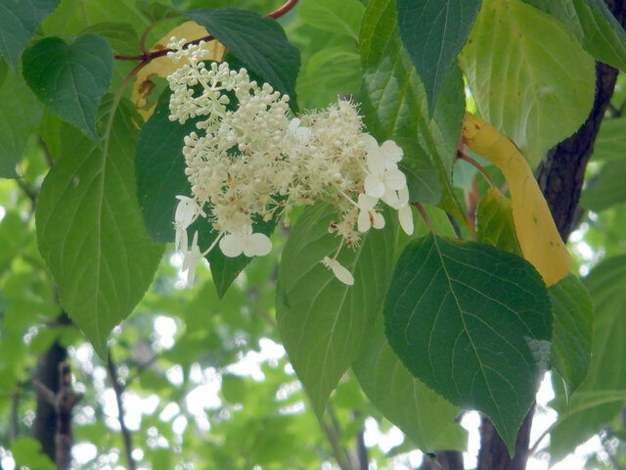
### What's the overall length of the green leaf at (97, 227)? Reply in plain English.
My estimate is 13.7 centimeters.

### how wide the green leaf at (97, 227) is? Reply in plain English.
5.8 centimeters or so.

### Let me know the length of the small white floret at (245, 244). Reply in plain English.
Roughly 2.4 centimeters.

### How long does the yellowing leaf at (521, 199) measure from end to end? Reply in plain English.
Around 9.4 centimeters long.

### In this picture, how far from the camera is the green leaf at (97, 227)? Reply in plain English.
The depth is 62.8 centimeters.

